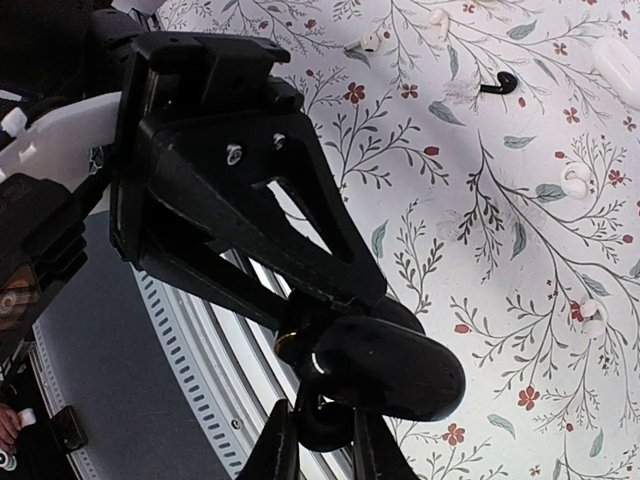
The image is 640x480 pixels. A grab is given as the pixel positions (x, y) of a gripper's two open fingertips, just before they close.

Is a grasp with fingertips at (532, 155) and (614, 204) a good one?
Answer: No

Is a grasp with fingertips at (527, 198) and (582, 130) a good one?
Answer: No

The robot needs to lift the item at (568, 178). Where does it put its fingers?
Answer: [[546, 217], [599, 145]]

